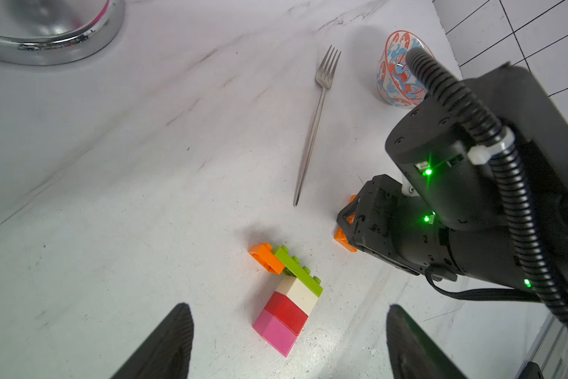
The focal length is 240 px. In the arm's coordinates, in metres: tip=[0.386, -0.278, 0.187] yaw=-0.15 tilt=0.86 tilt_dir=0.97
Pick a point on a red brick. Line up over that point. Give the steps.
Red brick: pixel (288, 312)
Spot straight below the gripper: (215, 278)
Gap right in the image ≈ 0.065 m
Gap up in the image ≈ -0.028 m
Image right, in the arm's axes = (cos(yaw), sin(yaw)) = (cos(-0.15), sin(-0.15)) = (0.989, -0.149)
Image up, in the arm's axes = (-sin(yaw), cos(yaw)) = (0.149, 0.989)
Move = gap right * image right + gap up * image up = 0.065 * (0.989, -0.149) + (-0.028) * (0.149, 0.989) = (0.060, -0.037) m
Goal = tip + move = (0.386, -0.278) + (0.060, -0.037) = (0.446, -0.315) m
Length of the move = sqrt(0.060^2 + (-0.037)^2) = 0.070 m
Lined up before moving (within 0.02 m)? 0.070 >= 0.02, so no
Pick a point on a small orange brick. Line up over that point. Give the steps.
Small orange brick: pixel (265, 256)
Spot straight below the gripper: (215, 278)
Gap right in the image ≈ 0.039 m
Gap up in the image ≈ 0.020 m
Image right, in the arm's axes = (cos(yaw), sin(yaw)) = (cos(-0.15), sin(-0.15)) = (0.989, -0.149)
Image up, in the arm's axes = (-sin(yaw), cos(yaw)) = (0.149, 0.989)
Move = gap right * image right + gap up * image up = 0.039 * (0.989, -0.149) + 0.020 * (0.149, 0.989) = (0.042, 0.014) m
Goal = tip + move = (0.386, -0.278) + (0.042, 0.014) = (0.428, -0.264) m
Length of the move = sqrt(0.042^2 + 0.014^2) = 0.044 m
Lined up before moving (within 0.02 m)? 0.044 >= 0.02, so no
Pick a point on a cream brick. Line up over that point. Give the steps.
Cream brick: pixel (299, 293)
Spot straight below the gripper: (215, 278)
Gap right in the image ≈ 0.077 m
Gap up in the image ≈ -0.013 m
Image right, in the arm's axes = (cos(yaw), sin(yaw)) = (cos(-0.15), sin(-0.15)) = (0.989, -0.149)
Image up, in the arm's axes = (-sin(yaw), cos(yaw)) = (0.149, 0.989)
Move = gap right * image right + gap up * image up = 0.077 * (0.989, -0.149) + (-0.013) * (0.149, 0.989) = (0.074, -0.024) m
Goal = tip + move = (0.386, -0.278) + (0.074, -0.024) = (0.460, -0.302) m
Length of the move = sqrt(0.074^2 + (-0.024)^2) = 0.078 m
Lined up before moving (within 0.02 m)? 0.078 >= 0.02, so no
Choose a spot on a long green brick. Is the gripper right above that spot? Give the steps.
Long green brick: pixel (298, 270)
Spot straight below the gripper: (215, 278)
Gap right in the image ≈ 0.075 m
Gap up in the image ≈ 0.007 m
Image right, in the arm's axes = (cos(yaw), sin(yaw)) = (cos(-0.15), sin(-0.15)) = (0.989, -0.149)
Image up, in the arm's axes = (-sin(yaw), cos(yaw)) = (0.149, 0.989)
Move = gap right * image right + gap up * image up = 0.075 * (0.989, -0.149) + 0.007 * (0.149, 0.989) = (0.075, -0.004) m
Goal = tip + move = (0.386, -0.278) + (0.075, -0.004) = (0.461, -0.282) m
Length of the move = sqrt(0.075^2 + (-0.004)^2) = 0.075 m
Lined up (within 0.02 m)? 0.075 >= 0.02, so no
